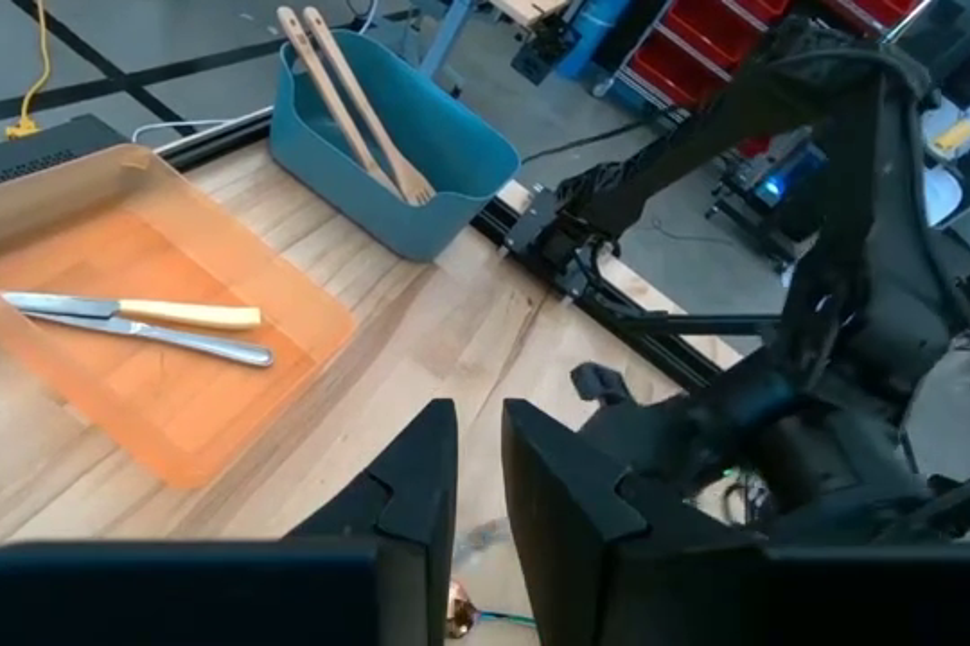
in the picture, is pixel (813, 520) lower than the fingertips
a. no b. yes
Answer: b.
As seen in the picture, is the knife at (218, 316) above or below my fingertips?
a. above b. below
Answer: a.
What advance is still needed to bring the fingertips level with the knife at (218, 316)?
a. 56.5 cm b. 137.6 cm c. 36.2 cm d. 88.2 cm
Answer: c.
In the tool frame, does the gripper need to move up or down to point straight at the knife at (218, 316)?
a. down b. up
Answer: a.
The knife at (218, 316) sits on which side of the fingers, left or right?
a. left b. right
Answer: a.
